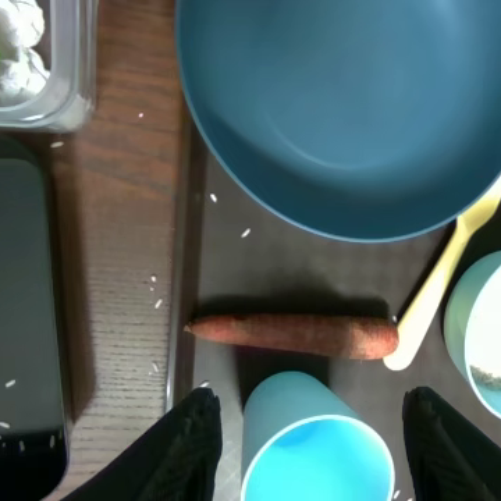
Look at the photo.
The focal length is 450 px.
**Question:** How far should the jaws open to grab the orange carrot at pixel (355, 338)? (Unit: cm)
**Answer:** 2cm, roughly.

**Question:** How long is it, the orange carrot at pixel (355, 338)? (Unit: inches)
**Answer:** Approximately 5in.

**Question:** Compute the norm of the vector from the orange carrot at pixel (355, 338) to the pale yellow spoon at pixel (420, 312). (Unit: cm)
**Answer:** About 6cm apart.

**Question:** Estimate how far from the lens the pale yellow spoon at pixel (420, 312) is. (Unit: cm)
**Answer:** Its depth is about 30cm.

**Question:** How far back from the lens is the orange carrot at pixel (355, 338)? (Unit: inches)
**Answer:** Somewhere near 11in.

